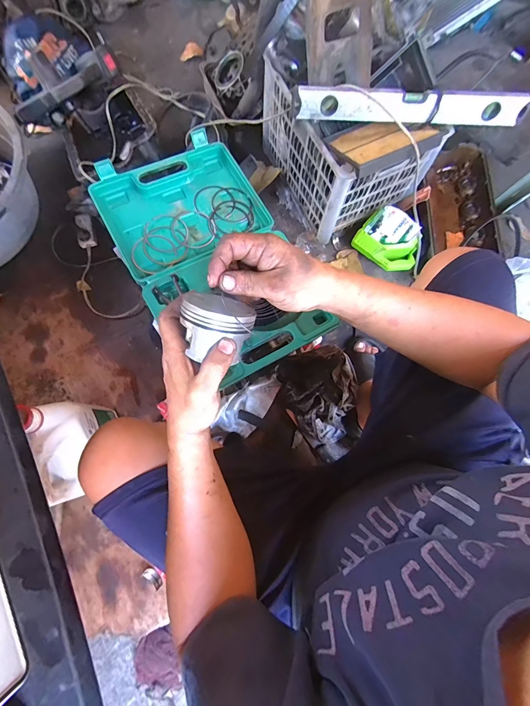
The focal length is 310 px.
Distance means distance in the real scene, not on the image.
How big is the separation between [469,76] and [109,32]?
4.065 ft

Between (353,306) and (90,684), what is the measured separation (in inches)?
18.84

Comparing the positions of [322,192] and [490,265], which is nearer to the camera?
[490,265]

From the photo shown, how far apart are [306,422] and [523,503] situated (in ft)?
1.742

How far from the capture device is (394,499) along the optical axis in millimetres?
352

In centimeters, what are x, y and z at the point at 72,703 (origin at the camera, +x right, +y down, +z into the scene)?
(-19.0, 34.7, 30.7)

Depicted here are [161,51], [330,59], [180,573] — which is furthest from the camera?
[161,51]

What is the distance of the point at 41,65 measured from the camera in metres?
0.879

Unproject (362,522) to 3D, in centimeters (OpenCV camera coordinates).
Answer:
(10.8, 18.7, 34.2)

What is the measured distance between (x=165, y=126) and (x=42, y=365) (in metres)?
0.846

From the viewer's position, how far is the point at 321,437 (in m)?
0.794

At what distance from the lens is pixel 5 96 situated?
1.071m

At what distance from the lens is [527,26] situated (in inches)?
43.72

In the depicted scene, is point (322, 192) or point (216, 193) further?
point (322, 192)

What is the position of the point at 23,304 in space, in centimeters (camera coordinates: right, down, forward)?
(-67.0, -13.6, 85.7)

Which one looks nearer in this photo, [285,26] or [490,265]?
[490,265]

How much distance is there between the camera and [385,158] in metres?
0.682

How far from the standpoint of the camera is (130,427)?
0.377 m

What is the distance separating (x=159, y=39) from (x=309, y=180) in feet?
2.873

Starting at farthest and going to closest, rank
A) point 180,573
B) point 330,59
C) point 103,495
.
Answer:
point 330,59 > point 103,495 > point 180,573

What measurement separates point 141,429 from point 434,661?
33.4 cm

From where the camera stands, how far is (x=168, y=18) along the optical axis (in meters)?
1.138

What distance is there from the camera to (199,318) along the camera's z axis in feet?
0.926
